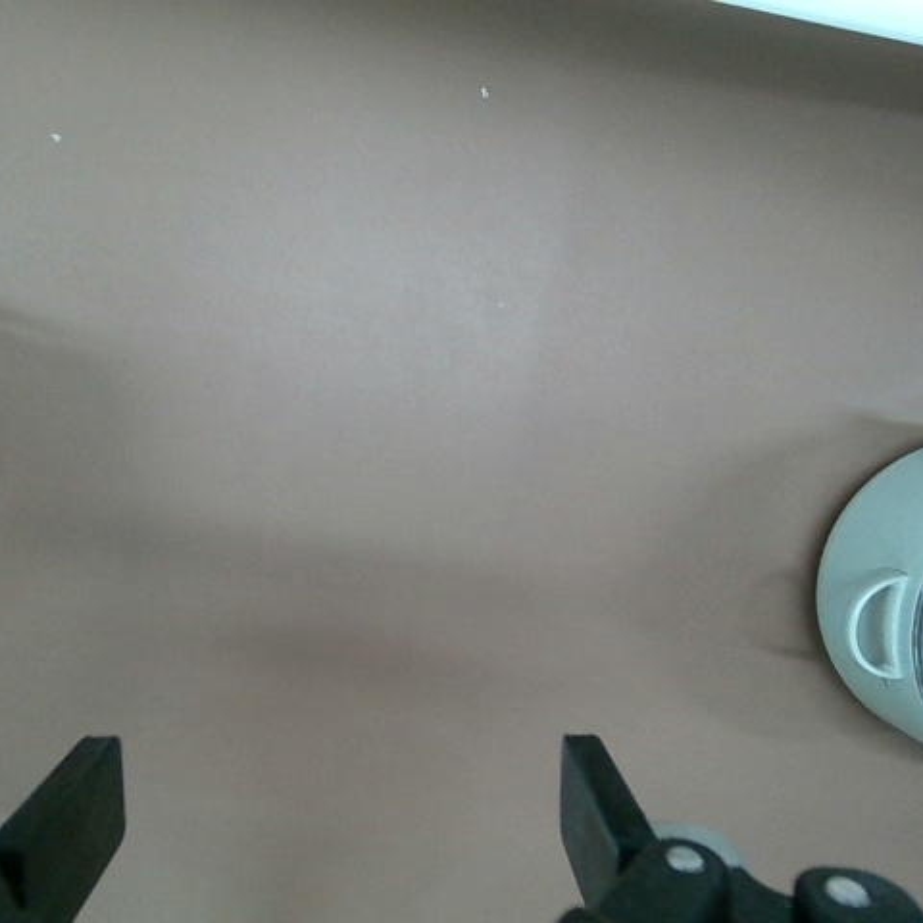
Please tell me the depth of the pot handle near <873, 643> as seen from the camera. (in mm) 516 millimeters
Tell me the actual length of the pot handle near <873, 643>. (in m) 0.072 meters
